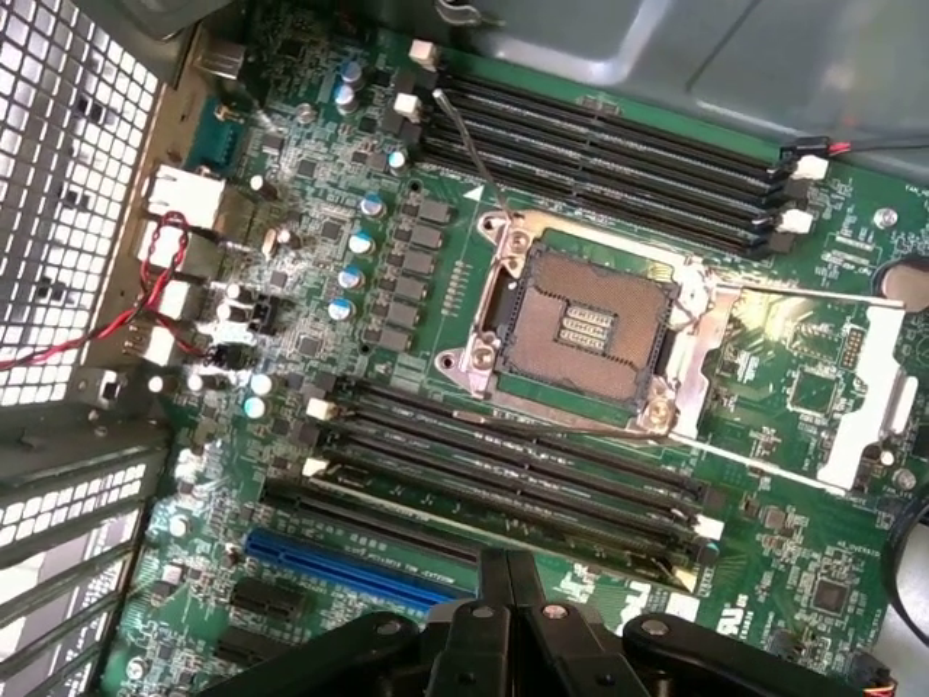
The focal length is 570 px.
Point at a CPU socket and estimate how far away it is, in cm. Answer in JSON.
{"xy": [588, 320], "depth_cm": 22.3}
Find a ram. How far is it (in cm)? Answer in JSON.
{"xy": [421, 492], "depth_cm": 21.9}
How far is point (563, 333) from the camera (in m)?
0.222
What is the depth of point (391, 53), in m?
0.225
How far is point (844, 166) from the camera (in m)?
0.220
